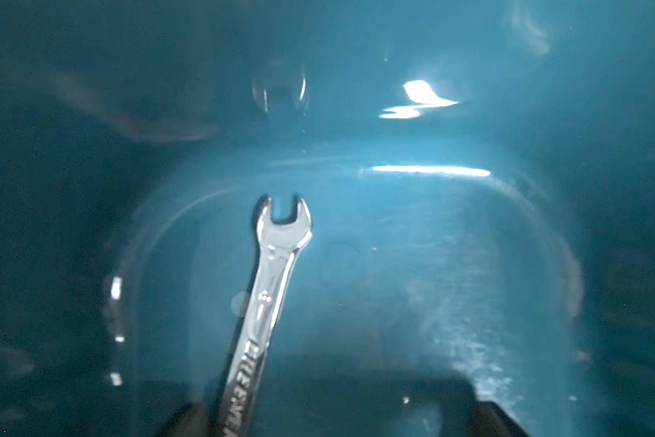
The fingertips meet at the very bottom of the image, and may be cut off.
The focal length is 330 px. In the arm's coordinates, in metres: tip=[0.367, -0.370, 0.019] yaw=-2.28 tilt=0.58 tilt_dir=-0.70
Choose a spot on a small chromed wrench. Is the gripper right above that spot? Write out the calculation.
Small chromed wrench: at (281, 240)
Going straight down, the gripper lands at: (342, 416)
Error right in the image ~ -0.018 m
Error up in the image ~ 0.047 m
Image right, in the arm's axes = (cos(yaw), sin(yaw)) = (cos(-2.28), sin(-2.28)) = (-0.651, -0.759)
Image up, in the arm's axes = (-sin(yaw), cos(yaw)) = (0.759, -0.651)
Move = error right * image right + error up * image up = -0.018 * (-0.651, -0.759) + 0.047 * (0.759, -0.651) = (0.047, -0.017) m
Target = tip + move = (0.367, -0.370) + (0.047, -0.017) = (0.414, -0.387) m
Distance to move = sqrt(0.047**2 + (-0.017)**2) = 0.050 m
Lined up (within 0.02 m)? 0.050 >= 0.02, so no
